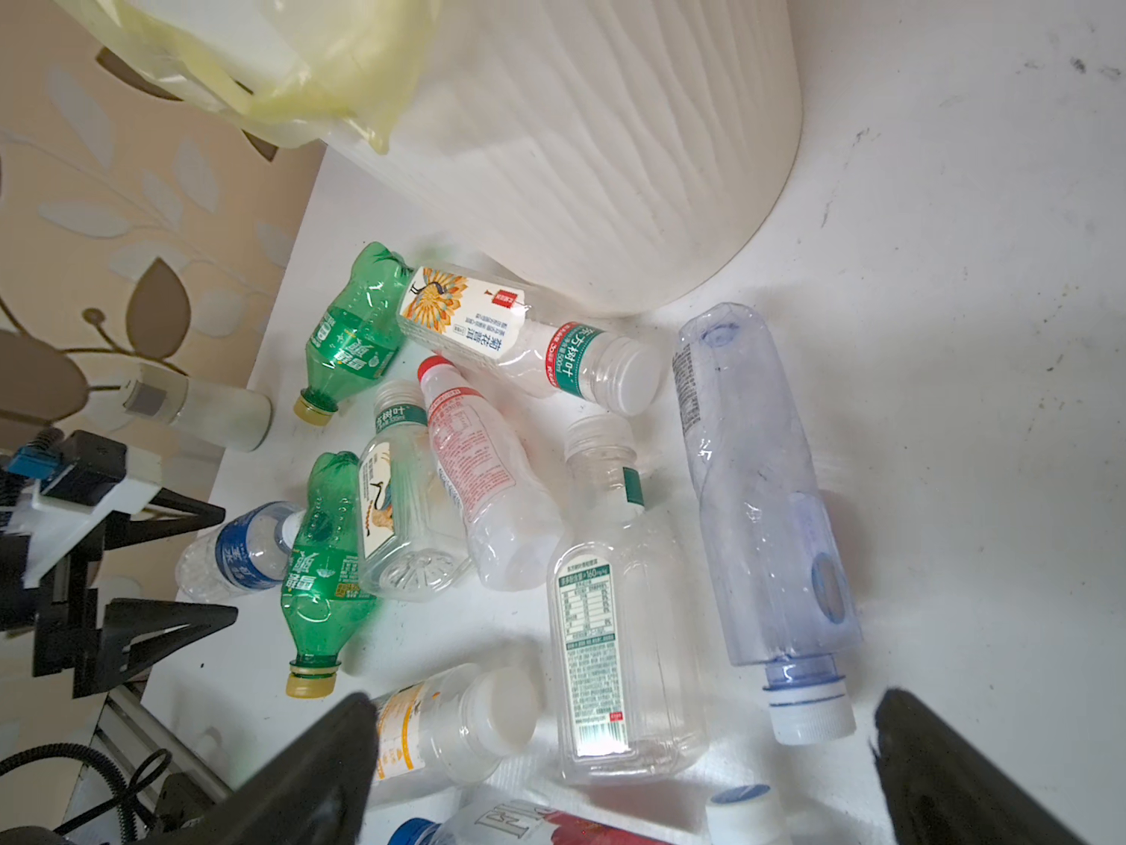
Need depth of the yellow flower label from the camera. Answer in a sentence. From the viewpoint of this photo, the yellow flower label is 31.5 cm away.
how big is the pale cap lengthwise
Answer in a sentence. At its longest, the pale cap measures roughly 3.1 cm.
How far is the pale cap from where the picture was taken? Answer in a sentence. Seen from the camera, the pale cap lies at a depth of 19.3 cm.
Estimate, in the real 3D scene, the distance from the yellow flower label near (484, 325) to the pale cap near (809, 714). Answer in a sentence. Measured point to point, the yellow flower label and the pale cap are 26.0 cm apart.
